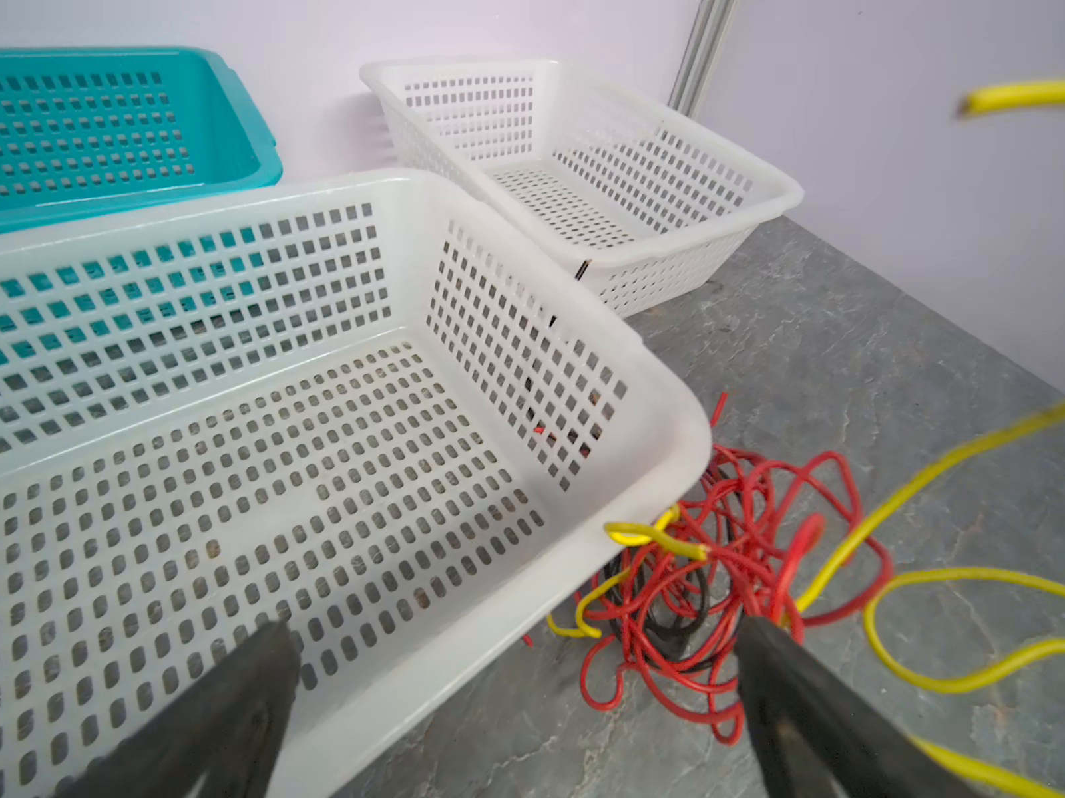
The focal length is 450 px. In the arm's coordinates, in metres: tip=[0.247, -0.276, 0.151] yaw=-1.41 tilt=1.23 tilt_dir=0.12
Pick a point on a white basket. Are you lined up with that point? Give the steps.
White basket: pixel (203, 422)
Spot straight below the gripper: (461, 756)
Gap right in the image ≈ -0.170 m
Gap up in the image ≈ 0.152 m
Image right, in the arm's axes = (cos(yaw), sin(yaw)) = (cos(-1.41), sin(-1.41)) = (0.160, -0.987)
Image up, in the arm's axes = (-sin(yaw), cos(yaw)) = (0.987, 0.160)
Move = gap right × image right + gap up × image up = -0.170 × (0.160, -0.987) + 0.152 × (0.987, 0.160) = (0.123, 0.192) m
Goal = tip + move = (0.247, -0.276) + (0.123, 0.192) = (0.370, -0.084) m
Distance to move = √(0.123² + 0.192²) = 0.228 m
Lined up (within 0.02 m)? 0.228 ≥ 0.02, so no
